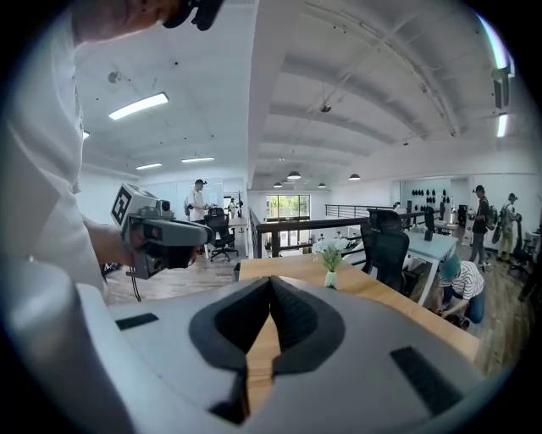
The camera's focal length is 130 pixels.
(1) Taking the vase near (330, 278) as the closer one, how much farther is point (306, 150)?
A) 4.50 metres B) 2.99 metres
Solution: A) 4.50 metres
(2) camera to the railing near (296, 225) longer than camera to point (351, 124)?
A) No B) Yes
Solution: A) No
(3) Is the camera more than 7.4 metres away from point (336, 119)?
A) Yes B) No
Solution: B) No
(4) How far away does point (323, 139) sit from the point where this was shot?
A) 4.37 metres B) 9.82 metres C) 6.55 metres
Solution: A) 4.37 metres
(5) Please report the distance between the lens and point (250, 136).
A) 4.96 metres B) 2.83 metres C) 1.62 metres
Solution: C) 1.62 metres
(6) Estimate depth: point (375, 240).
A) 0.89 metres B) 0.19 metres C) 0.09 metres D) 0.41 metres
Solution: A) 0.89 metres
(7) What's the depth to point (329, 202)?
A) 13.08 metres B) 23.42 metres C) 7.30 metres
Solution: C) 7.30 metres
